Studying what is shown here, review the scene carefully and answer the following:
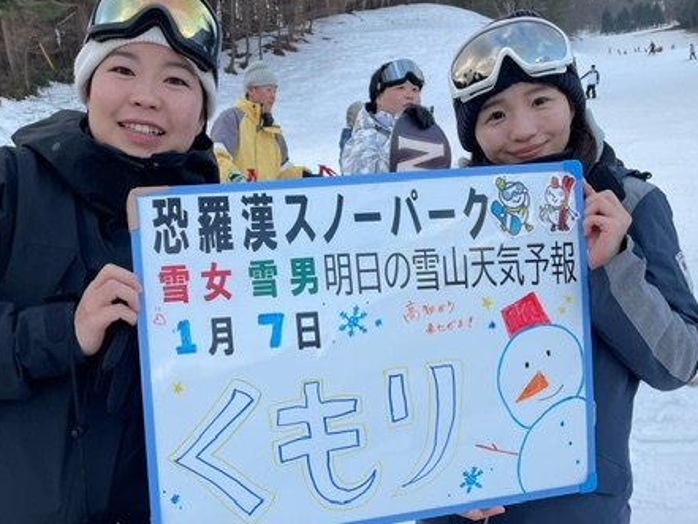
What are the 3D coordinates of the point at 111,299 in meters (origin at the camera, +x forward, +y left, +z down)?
(1.37, 0.46, 0.07)

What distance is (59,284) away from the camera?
152cm

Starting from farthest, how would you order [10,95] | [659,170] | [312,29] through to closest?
[312,29], [10,95], [659,170]

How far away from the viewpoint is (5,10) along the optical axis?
22.8m

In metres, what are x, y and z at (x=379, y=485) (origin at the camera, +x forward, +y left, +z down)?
(1.59, -0.07, 0.50)

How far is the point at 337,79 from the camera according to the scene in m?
29.5

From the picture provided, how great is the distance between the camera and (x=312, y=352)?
1542 millimetres

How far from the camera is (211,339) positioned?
1472mm

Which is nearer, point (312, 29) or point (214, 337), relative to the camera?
point (214, 337)

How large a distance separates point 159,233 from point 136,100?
372 millimetres

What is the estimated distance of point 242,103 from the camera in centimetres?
575

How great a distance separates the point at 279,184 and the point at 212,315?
31 cm

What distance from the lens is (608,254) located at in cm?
166

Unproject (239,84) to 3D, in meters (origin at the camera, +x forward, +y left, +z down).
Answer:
(27.99, 4.24, -6.83)

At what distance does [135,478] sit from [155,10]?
3.54 ft

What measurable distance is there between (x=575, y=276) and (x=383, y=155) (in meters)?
2.76

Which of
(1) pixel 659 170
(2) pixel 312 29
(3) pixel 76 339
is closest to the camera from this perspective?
(3) pixel 76 339

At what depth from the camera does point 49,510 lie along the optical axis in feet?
4.64

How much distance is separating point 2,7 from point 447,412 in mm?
25110

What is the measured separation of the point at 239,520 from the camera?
1486 mm

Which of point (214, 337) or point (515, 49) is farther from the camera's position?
point (515, 49)

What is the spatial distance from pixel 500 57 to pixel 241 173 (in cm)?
352

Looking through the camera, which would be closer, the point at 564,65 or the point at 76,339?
the point at 76,339
